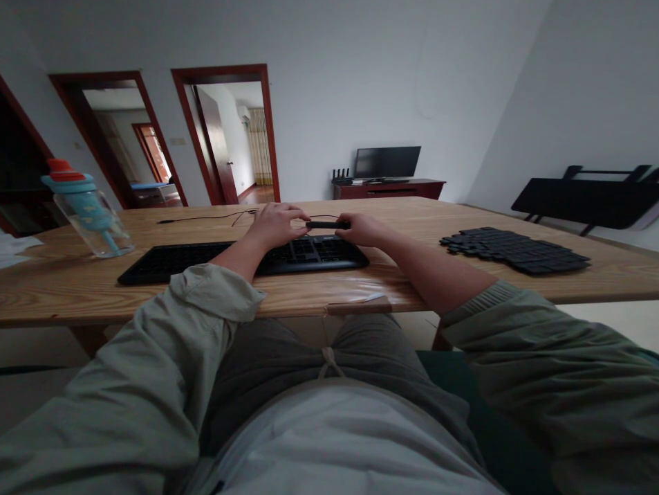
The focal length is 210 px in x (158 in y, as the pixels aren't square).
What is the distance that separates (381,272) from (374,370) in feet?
0.811

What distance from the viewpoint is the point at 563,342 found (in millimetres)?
220

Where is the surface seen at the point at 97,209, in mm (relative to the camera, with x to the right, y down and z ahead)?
(-450, -96, 337)

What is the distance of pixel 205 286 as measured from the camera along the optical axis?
214mm

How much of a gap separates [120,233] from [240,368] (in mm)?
441

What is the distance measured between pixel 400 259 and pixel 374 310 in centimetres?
10.1

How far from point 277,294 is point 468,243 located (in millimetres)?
406

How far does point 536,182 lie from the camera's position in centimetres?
230.6

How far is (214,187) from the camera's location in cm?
255.5

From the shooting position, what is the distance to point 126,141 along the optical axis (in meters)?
4.428

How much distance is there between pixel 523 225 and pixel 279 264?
24.43 inches

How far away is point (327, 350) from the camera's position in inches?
18.16

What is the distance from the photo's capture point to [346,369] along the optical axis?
1.333 ft

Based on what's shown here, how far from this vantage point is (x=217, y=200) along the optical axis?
261.6cm

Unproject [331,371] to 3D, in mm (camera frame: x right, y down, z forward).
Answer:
(0, 293, 397)

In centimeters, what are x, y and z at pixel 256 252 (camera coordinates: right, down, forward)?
(-11.1, 1.1, 30.9)

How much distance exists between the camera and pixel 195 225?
585mm

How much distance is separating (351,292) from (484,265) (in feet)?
0.819
